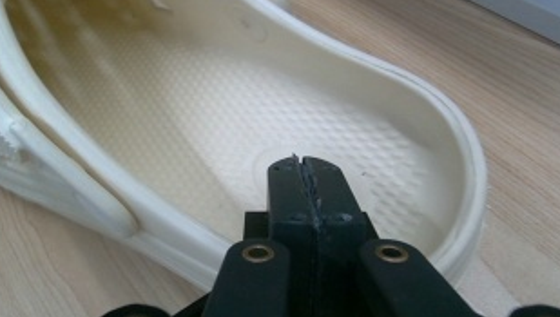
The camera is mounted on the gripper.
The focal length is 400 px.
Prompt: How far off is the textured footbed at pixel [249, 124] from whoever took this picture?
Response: Approximately 17.2 centimeters

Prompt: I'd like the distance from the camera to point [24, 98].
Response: Approximately 9.2 centimeters

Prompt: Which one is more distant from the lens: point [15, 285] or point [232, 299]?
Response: Point [15, 285]

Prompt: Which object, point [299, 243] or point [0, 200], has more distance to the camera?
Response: Point [0, 200]

